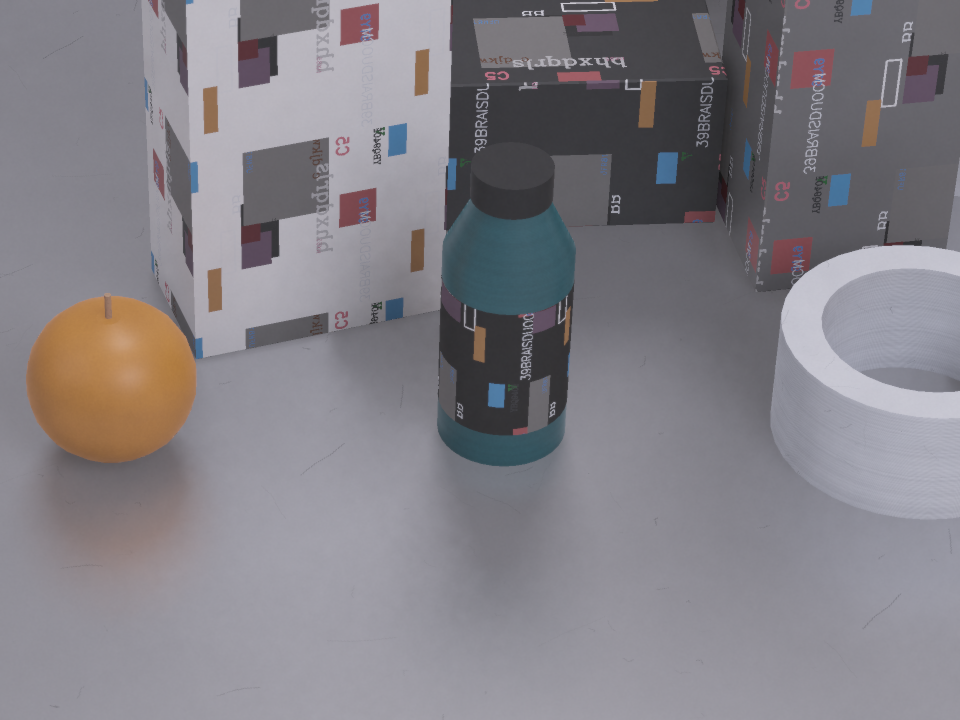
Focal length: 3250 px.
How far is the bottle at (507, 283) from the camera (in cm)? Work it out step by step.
Physical size ≈ 12.5 cm
Edge pixels: (500, 465), (513, 142)
Apparent size = √((513 − 500)² + (465 − 142)²) = 323 px
Depth = focal length × physical size ÷ apparent size = 3250 × 12.5 ÷ 323 = 125.8 cm
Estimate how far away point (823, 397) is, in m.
1.184
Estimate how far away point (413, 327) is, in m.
1.279
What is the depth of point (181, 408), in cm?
118.9
